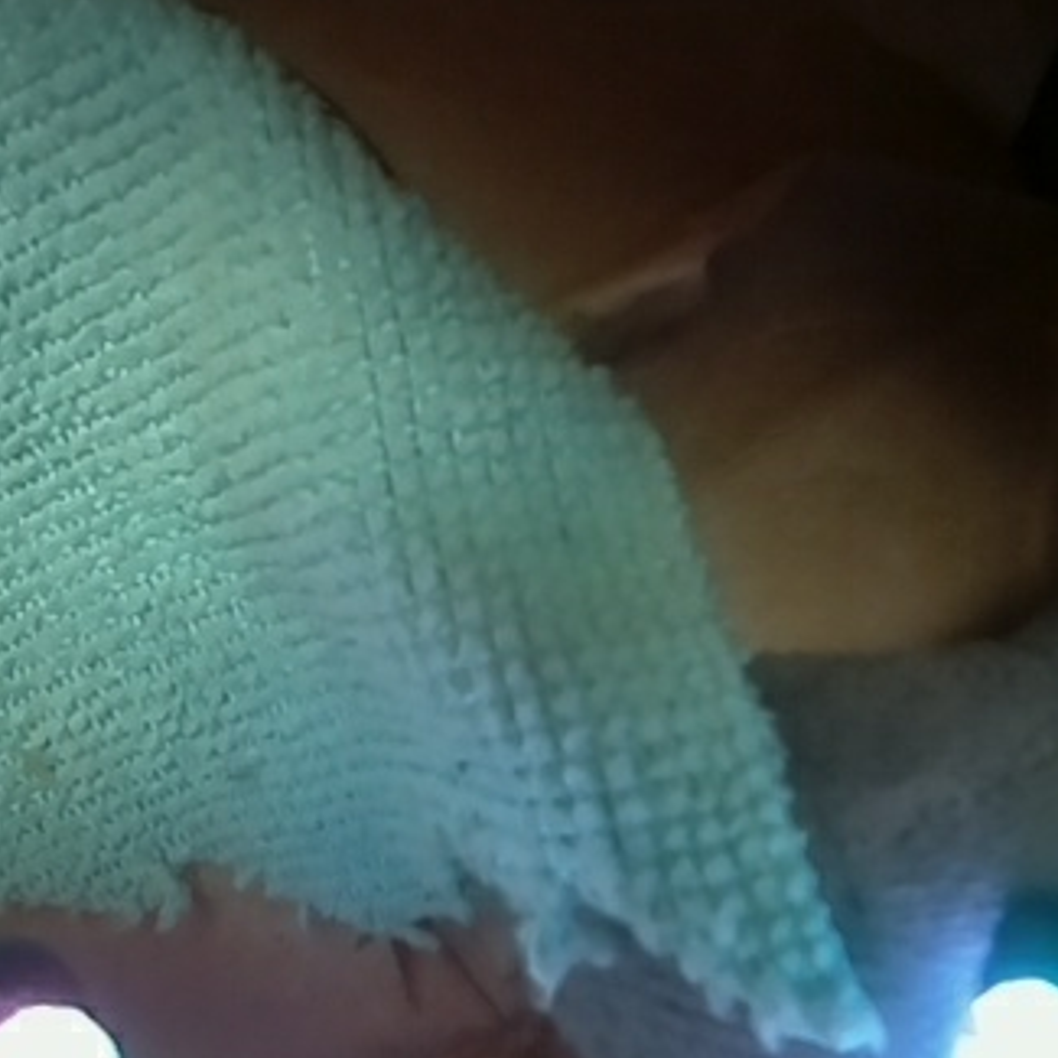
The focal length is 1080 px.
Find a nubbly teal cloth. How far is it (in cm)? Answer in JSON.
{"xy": [21, 457], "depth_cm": 7.3}
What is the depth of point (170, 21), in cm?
6.5
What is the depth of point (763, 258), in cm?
8.9
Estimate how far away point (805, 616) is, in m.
0.10
